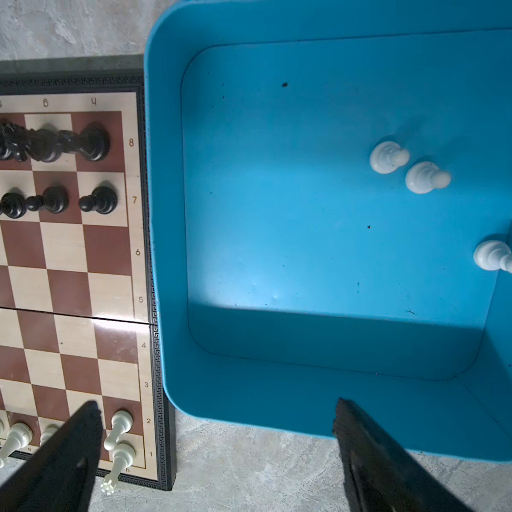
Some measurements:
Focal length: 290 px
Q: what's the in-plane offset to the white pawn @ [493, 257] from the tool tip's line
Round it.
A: Right by 15 centimetres, then up by 2 centimetres.
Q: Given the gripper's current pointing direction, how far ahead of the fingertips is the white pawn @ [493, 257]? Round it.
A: 7 centimetres.
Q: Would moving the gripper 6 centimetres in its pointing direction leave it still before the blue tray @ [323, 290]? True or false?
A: True.
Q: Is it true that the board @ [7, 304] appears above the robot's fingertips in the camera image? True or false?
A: True.
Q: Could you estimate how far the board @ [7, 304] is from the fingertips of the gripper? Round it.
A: 20 centimetres.
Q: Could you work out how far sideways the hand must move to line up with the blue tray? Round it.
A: Right by 7 centimetres.
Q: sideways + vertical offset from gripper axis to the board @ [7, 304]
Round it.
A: Left by 15 centimetres, then down by 4 centimetres.
